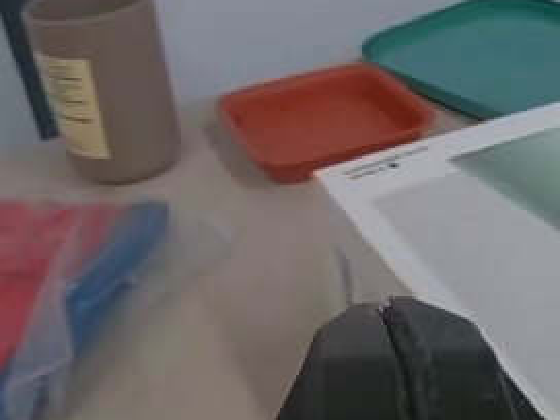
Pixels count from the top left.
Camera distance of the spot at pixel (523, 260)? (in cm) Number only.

22.7

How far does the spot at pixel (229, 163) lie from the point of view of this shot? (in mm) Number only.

501

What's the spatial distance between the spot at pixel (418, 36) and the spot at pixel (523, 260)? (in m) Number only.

0.447

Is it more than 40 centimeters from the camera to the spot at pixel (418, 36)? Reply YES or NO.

YES.

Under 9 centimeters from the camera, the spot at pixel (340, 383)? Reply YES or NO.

YES.

